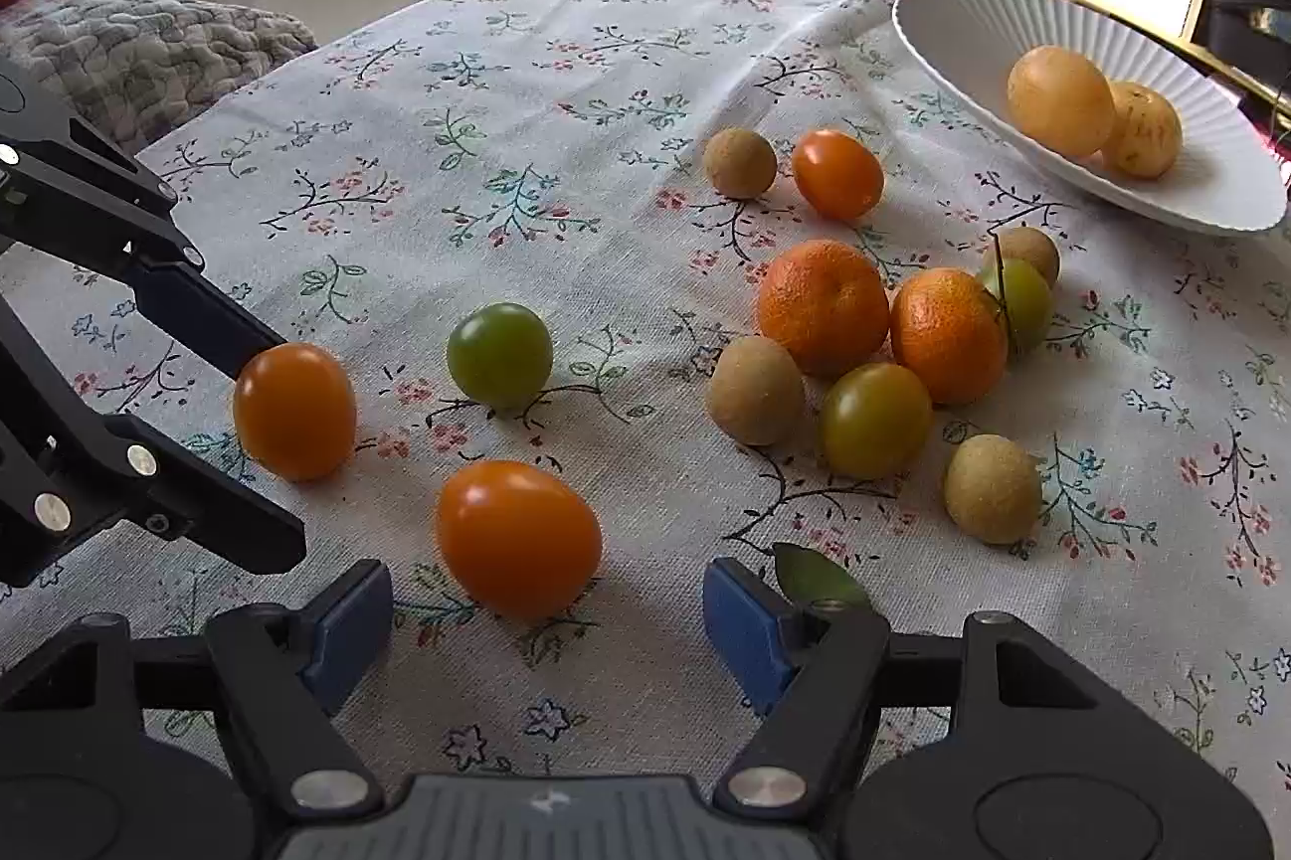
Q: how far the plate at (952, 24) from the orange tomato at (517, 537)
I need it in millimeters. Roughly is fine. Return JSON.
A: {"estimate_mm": 327}
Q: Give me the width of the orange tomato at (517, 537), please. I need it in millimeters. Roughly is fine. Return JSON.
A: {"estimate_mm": 37}
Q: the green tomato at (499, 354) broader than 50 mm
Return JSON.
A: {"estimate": false}
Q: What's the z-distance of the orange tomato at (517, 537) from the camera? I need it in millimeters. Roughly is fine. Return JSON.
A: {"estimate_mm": 147}
